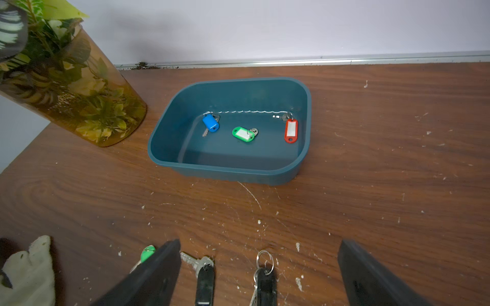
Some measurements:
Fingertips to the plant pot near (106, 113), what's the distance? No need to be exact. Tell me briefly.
Around 427 millimetres to the plant pot near (106, 113).
